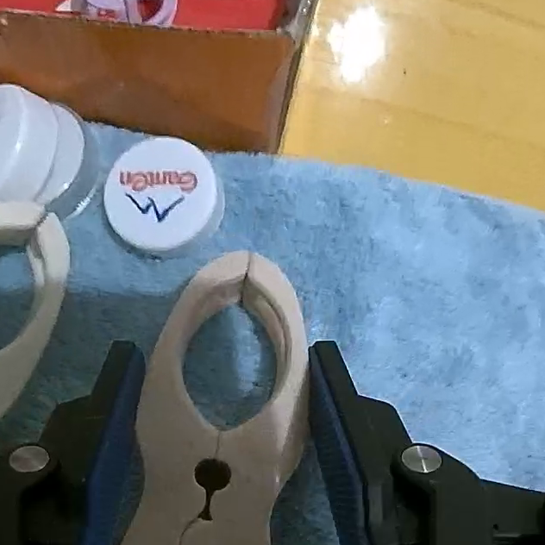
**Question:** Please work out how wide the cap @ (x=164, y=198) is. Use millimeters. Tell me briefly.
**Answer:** Just about 30 mm.

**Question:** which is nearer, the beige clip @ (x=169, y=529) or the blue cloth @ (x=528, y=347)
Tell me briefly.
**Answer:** The beige clip is in front.

